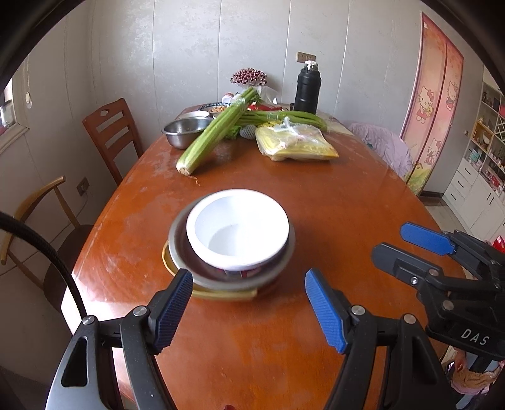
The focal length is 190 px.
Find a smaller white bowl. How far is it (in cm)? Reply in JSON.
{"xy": [235, 229], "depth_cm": 25.5}
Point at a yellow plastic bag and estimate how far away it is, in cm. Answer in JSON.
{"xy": [286, 140], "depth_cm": 43.4}
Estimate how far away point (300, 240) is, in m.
0.305
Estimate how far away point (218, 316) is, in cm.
21.4
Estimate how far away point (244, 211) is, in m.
0.250
